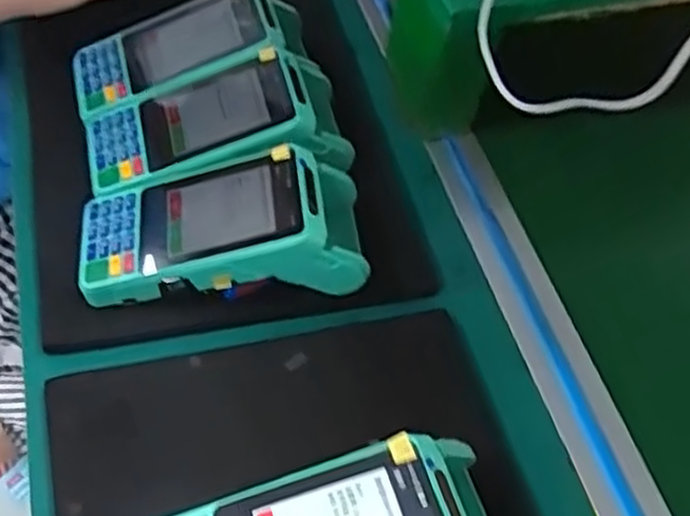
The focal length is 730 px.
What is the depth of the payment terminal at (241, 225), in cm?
44.6
